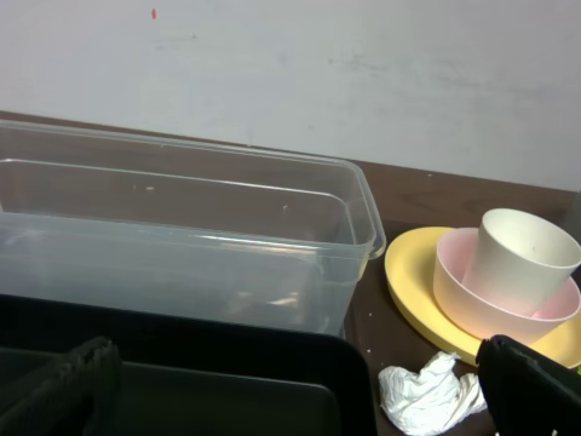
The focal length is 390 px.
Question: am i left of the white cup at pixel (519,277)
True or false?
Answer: true

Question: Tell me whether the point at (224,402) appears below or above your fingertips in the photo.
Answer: below

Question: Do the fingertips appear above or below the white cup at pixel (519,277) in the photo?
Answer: below

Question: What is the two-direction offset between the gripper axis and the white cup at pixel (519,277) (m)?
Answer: right by 0.164 meters, then down by 0.094 meters

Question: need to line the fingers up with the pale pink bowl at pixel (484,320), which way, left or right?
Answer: right

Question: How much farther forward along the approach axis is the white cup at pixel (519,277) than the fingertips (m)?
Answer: approx. 0.170 meters

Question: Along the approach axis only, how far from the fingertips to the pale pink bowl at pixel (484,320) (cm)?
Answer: approx. 17.0 centimeters

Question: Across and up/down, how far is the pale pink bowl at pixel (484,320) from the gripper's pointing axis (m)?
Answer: right by 0.146 meters, then down by 0.134 meters

